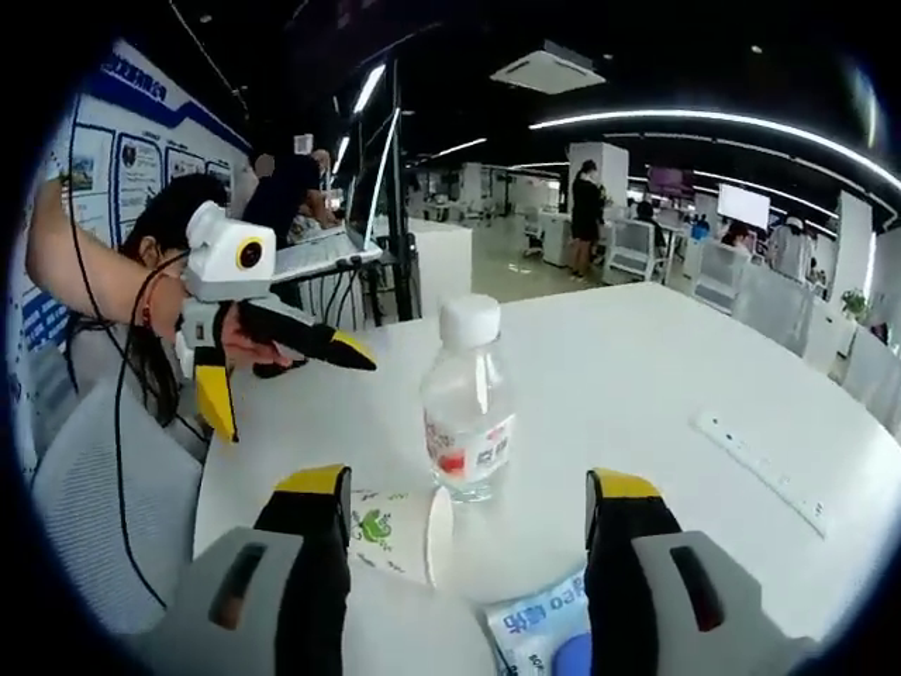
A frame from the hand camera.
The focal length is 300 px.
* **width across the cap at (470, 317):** 30 millimetres.
